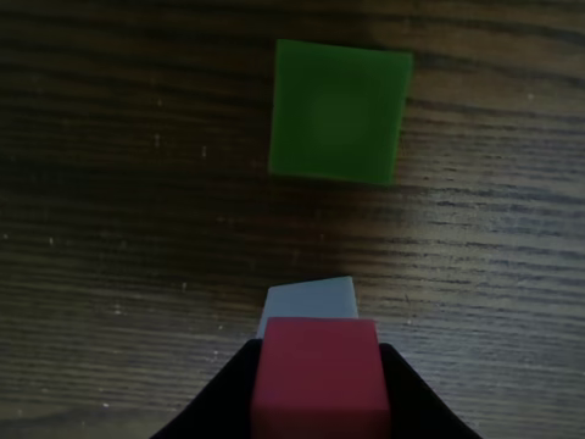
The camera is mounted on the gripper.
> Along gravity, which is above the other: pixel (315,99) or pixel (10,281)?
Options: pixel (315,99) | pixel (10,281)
pixel (315,99)
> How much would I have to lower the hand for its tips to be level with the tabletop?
3 cm
